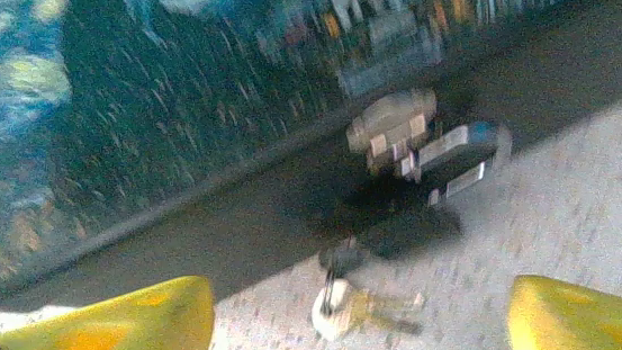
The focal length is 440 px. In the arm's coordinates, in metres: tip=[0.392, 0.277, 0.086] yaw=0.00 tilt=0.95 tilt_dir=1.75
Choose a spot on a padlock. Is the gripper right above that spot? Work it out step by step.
Padlock: at (453, 159)
Spot straight below the gripper: (410, 321)
Error right in the image ≈ 0.022 m
Error up in the image ≈ 0.040 m
Image right, in the arm's axes = (cos(yaw), sin(yaw)) = (cos(0.00), sin(0.00)) = (1.000, 0.000)
Image up, in the arm's axes = (-sin(yaw), cos(yaw)) = (0.000, 1.000)
Move = error right · image right + error up · image up = 0.022 · (1.000, 0.000) + 0.040 · (0.000, 1.000) = (0.022, 0.040) m
New position = tip + move = (0.392, 0.277) + (0.022, 0.040) = (0.414, 0.317) m
Distance to move = √(0.022² + 0.040²) = 0.046 m
Lined up (within 0.02 m)? 0.046 ≥ 0.02, so no
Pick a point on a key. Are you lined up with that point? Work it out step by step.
Key: at (375, 308)
Spot straight below the gripper: (410, 321)
Error right in the image ≈ -0.013 m
Error up in the image ≈ 0.005 m
Image right, in the arm's axes = (cos(yaw), sin(yaw)) = (cos(0.00), sin(0.00)) = (1.000, 0.000)
Image up, in the arm's axes = (-sin(yaw), cos(yaw)) = (0.000, 1.000)
Move = error right · image right + error up · image up = -0.013 · (1.000, 0.000) + 0.005 · (0.000, 1.000) = (-0.013, 0.005) m
New position = tip + move = (0.392, 0.277) + (-0.013, 0.005) = (0.379, 0.282) m
Distance to move = √((-0.013)² + 0.005²) = 0.014 m
Lined up (within 0.02 m)? 0.014 < 0.02, so yes
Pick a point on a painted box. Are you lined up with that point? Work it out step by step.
Painted box: at (217, 28)
Spot straight below the gripper: (410, 321)
Error right in the image ≈ -0.038 m
Error up in the image ≈ 0.073 m
Image right, in the arm's axes = (cos(yaw), sin(yaw)) = (cos(0.00), sin(0.00)) = (1.000, 0.000)
Image up, in the arm's axes = (-sin(yaw), cos(yaw)) = (0.000, 1.000)
Move = error right · image right + error up · image up = -0.038 · (1.000, 0.000) + 0.073 · (0.000, 1.000) = (-0.038, 0.073) m
New position = tip + move = (0.392, 0.277) + (-0.038, 0.073) = (0.354, 0.350) m
Distance to move = √((-0.038)² + 0.073²) = 0.082 m
Lined up (within 0.02 m)? 0.082 ≥ 0.02, so no
